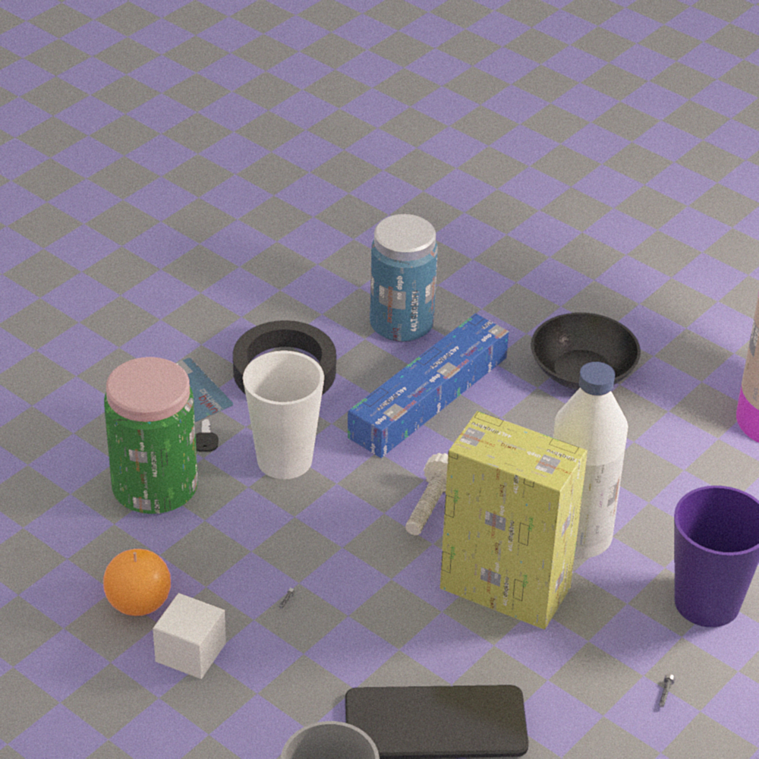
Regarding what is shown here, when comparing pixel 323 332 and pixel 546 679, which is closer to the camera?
pixel 546 679

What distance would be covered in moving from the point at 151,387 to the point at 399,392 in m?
0.270

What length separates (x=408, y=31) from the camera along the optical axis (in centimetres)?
256.1

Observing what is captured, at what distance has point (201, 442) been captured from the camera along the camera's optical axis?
1.993 meters

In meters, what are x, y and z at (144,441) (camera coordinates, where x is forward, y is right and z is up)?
(1.852, -0.213, -0.056)

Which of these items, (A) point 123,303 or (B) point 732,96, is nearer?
(A) point 123,303

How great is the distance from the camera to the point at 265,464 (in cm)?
195.5

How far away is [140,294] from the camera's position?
2.165m

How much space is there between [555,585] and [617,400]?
31.0 cm

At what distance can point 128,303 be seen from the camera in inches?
84.73

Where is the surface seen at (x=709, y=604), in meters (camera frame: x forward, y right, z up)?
(1.807, 0.291, -0.199)

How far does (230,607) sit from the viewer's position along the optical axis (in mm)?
1837

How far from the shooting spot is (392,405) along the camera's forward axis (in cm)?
198.7

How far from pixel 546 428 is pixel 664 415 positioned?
0.398ft

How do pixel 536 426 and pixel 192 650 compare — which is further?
pixel 536 426

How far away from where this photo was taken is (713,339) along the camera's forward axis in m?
2.129

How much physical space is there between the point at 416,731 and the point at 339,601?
6.58 inches
